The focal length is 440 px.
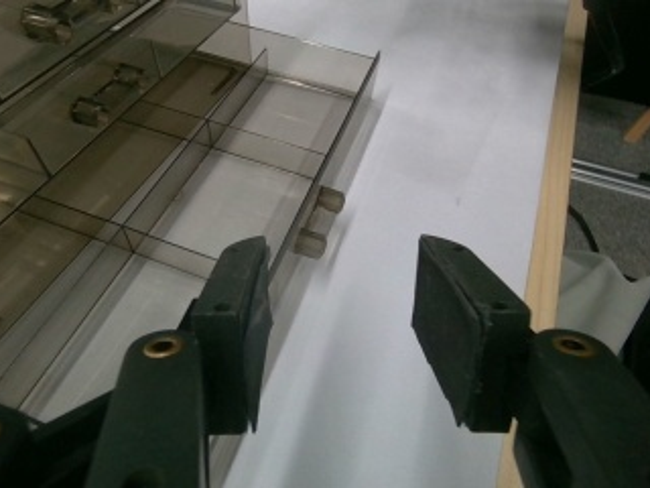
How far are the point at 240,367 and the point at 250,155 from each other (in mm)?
169

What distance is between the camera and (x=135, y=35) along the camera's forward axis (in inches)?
6.94

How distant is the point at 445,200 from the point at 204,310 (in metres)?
0.171

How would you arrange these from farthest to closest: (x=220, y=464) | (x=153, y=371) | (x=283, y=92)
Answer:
(x=283, y=92) > (x=220, y=464) > (x=153, y=371)

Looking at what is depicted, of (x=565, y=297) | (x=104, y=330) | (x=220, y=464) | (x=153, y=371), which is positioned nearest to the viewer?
(x=153, y=371)

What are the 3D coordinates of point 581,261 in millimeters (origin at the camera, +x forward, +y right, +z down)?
(325, 184, 12)

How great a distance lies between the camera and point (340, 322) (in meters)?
0.176

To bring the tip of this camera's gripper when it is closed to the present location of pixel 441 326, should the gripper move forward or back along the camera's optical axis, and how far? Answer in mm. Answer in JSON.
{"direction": "back", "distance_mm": 26}

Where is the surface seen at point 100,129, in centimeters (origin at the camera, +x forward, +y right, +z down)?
(17.0, -8.9, -4.6)

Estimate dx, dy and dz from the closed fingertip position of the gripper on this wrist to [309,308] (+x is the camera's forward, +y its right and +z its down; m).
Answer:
(0.064, -0.010, 0.018)

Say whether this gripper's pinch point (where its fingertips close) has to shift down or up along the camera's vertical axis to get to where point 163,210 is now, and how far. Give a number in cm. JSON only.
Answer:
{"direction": "up", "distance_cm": 2.3}

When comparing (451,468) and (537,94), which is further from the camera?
(537,94)

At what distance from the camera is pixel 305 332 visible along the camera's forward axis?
172mm

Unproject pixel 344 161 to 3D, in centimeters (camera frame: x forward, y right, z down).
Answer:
(22.9, 1.0, -4.2)

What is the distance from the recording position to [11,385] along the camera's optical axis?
0.148 m

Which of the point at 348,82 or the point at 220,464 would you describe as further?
the point at 348,82

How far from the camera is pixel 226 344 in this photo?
71 mm

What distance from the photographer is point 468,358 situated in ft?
0.252

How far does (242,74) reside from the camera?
0.855 ft

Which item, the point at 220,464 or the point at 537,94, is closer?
the point at 220,464

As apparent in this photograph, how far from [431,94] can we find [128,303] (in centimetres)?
20.8

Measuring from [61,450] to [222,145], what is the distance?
0.188 m

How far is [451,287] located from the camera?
0.272ft

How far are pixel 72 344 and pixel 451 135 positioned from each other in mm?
212

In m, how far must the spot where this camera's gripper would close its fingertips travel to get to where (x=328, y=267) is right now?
0.077

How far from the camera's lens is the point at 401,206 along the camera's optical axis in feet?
0.704

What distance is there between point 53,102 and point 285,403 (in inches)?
5.25
